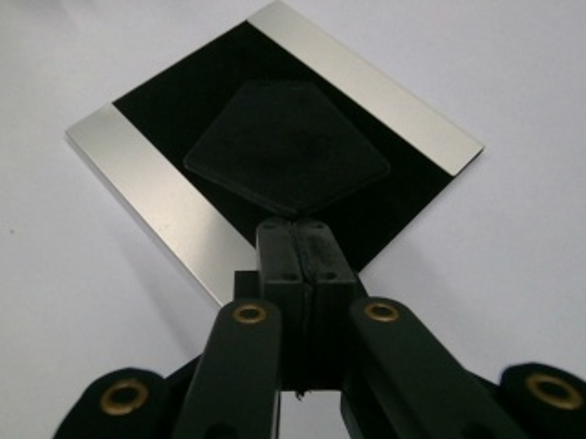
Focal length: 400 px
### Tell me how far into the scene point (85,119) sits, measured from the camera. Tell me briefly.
Depth: 205mm.

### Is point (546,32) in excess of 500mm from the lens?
no

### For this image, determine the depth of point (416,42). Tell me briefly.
It's roughly 255mm from the lens.

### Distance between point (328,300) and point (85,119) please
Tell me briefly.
~188mm

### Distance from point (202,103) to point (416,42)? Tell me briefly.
That's roughly 140mm.

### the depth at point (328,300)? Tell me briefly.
That's 77mm.

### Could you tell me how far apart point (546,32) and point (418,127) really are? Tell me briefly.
approx 125mm

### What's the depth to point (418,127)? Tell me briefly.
225mm, roughly.

